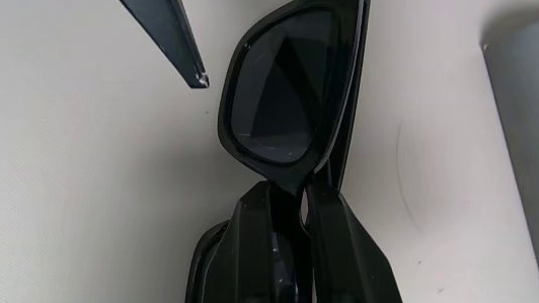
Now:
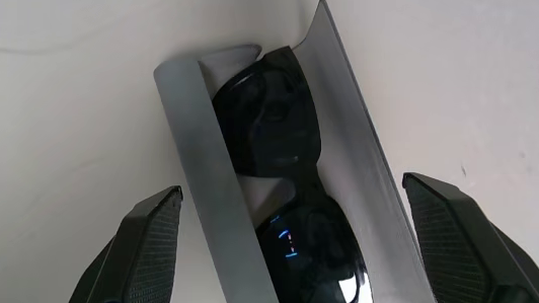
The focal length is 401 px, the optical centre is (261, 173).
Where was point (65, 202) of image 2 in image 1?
[393, 210]
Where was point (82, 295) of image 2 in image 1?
on the gripper
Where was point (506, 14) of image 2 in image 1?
out of view
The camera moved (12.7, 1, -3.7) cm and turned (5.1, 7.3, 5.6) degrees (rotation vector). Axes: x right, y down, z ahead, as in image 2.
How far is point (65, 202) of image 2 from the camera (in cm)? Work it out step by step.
In image 1: (393, 210)
Lens distortion: small
Without the rotation = (393, 210) rotated by (-5.1, -7.3, -5.6) degrees = (344, 234)
Disparity in x = 344 − 65 = 279 px
Pixels from centre = 344 − 261 = 83 px
Depth = (focal length × move right − pixels from centre × move ahead) / disparity = (401 × 12.7 − 83 × (-3.7)) / 279 = (5092.7 − (-307.1)) / 279 = 5399.8 / 279 = 19.4 cm
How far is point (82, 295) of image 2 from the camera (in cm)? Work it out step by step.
In image 1: it moves with the camera, so can't triangulate
Depth ≈ 7.9 cm
